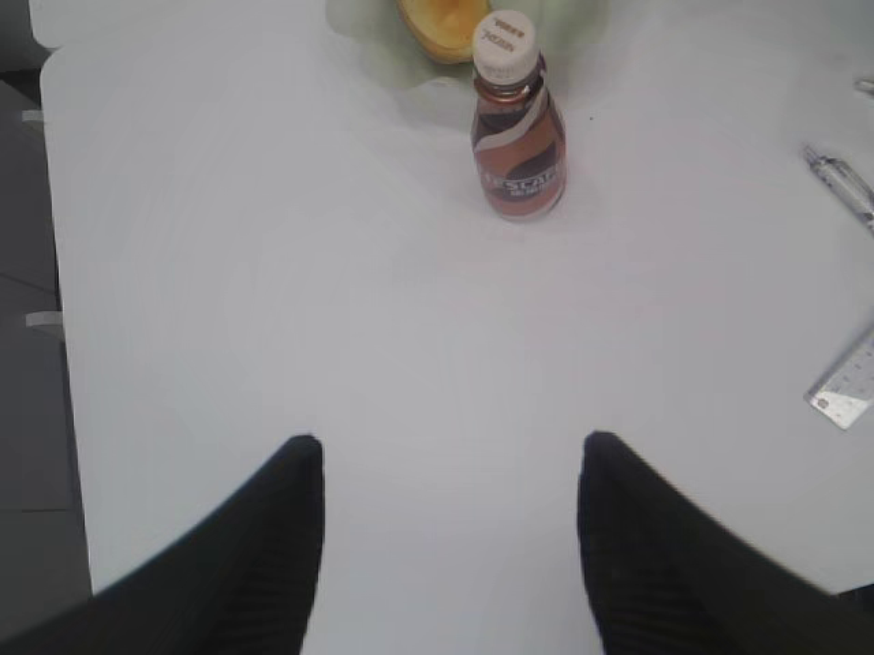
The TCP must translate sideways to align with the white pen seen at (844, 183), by 10 inches to the right.
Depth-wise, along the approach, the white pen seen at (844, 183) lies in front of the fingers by 13 inches.
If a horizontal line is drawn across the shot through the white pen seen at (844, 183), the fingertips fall below it.
